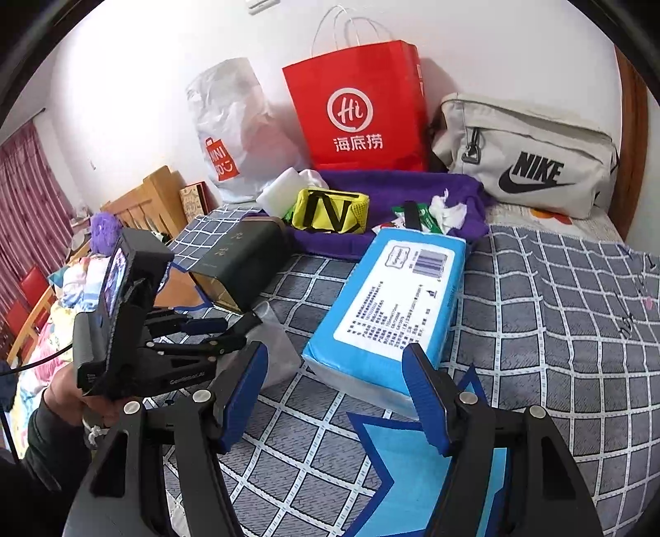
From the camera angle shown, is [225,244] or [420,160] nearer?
[225,244]

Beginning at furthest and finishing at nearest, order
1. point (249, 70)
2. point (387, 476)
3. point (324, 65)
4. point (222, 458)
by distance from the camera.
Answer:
point (249, 70)
point (324, 65)
point (222, 458)
point (387, 476)

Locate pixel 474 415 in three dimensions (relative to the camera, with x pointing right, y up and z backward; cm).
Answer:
(4.4, -4.2, -6.3)

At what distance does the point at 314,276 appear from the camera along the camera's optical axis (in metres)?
0.31

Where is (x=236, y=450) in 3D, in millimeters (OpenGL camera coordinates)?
(-87, -148, -174)

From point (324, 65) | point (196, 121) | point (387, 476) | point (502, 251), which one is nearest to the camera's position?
point (387, 476)

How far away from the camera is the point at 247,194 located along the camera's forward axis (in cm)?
52.6

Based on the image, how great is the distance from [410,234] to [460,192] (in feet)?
0.60

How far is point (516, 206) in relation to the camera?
337 mm

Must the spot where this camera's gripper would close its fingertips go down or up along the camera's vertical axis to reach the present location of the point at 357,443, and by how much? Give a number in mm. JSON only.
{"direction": "down", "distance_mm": 86}

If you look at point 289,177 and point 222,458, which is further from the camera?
point 289,177

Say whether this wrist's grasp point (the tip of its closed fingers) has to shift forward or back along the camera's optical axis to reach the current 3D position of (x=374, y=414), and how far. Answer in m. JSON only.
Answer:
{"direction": "forward", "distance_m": 0.051}

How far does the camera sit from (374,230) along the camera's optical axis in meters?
0.34

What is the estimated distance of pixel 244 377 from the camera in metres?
0.09

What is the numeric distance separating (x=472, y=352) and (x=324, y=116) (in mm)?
444

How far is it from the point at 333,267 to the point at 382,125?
267 millimetres

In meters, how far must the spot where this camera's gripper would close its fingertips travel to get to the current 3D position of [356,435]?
0.09

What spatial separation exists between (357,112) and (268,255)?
0.29 metres

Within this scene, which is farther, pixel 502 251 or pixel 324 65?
pixel 324 65

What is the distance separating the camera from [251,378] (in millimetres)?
90

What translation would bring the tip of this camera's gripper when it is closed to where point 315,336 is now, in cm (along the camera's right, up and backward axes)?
(-1.5, -0.4, -5.2)

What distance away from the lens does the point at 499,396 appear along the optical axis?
0.516ft

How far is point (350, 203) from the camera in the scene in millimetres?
353

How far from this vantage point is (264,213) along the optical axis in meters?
0.40

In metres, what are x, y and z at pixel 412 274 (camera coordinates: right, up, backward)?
(0.062, 0.005, -0.199)

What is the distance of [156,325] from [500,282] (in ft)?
1.20

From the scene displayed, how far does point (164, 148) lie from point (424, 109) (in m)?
0.99
